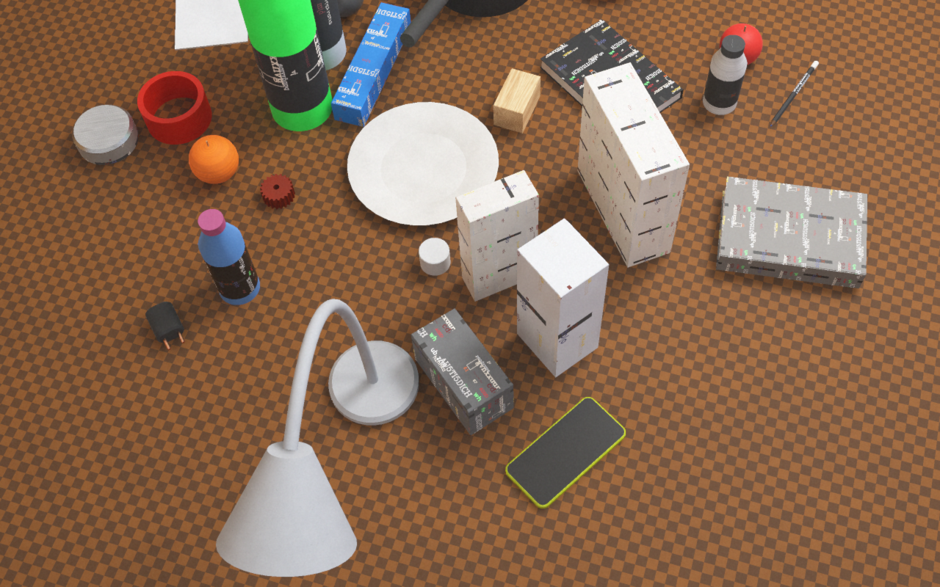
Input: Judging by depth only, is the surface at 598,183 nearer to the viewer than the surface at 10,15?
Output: yes
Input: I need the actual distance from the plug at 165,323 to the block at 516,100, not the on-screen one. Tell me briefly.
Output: Close to 55 cm.
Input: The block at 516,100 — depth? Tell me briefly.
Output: Its depth is about 156 cm.
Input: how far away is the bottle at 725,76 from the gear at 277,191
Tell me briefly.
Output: It comes to 62 cm.
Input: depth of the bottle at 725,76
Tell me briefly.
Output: It's about 152 cm away.
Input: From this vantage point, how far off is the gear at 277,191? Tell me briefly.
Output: That's 153 cm.
